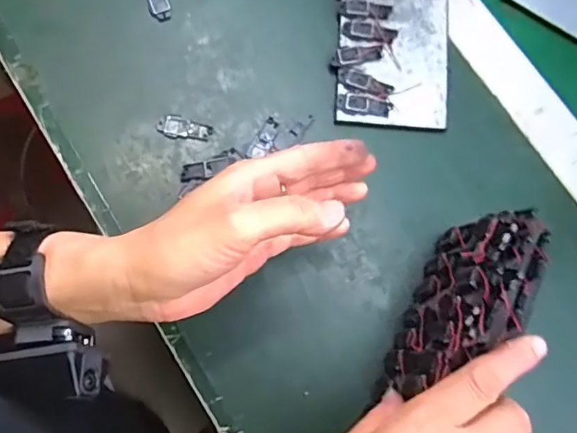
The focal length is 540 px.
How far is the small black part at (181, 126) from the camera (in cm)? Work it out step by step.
Opposite edges: (158, 122), (209, 138)
Real span ≈ 4.0 cm
Apparent span = √((209 − 158)² + (138 − 122)²) = 53 px
Distance = focal length × real span / apparent span = 540 × 4.0 / 53 = 40.8 cm
